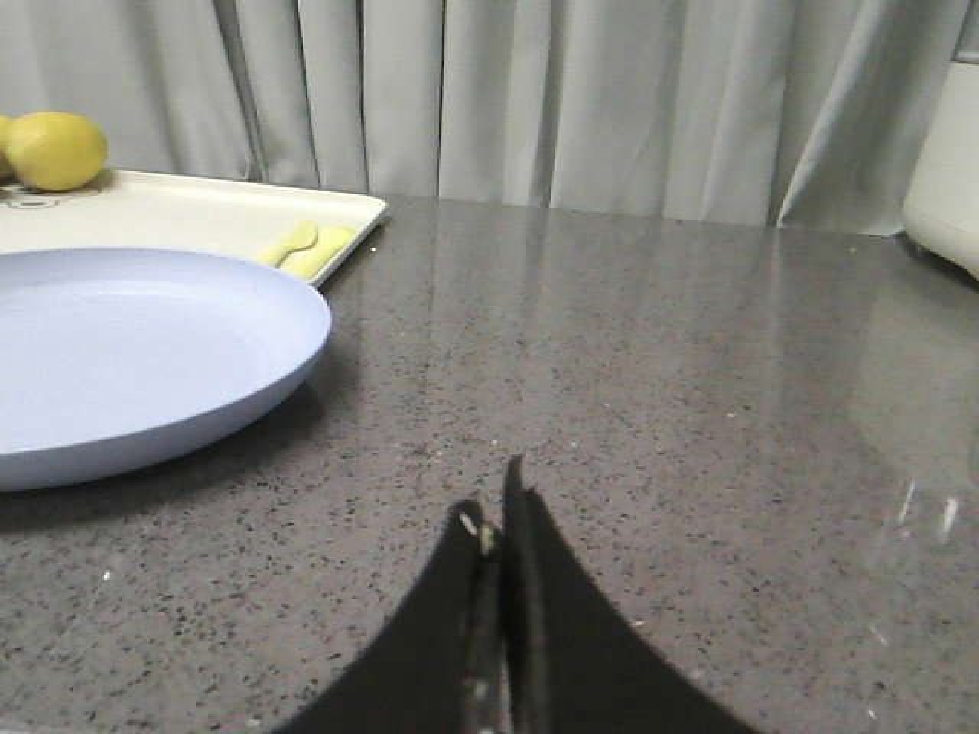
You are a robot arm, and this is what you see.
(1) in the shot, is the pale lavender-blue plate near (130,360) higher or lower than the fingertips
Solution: higher
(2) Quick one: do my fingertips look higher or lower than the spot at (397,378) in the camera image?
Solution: lower
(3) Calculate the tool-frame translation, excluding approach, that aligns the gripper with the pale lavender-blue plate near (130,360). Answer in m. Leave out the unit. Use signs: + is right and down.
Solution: [-0.178, 0.064]
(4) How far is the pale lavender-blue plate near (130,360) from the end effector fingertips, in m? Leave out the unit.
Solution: 0.310
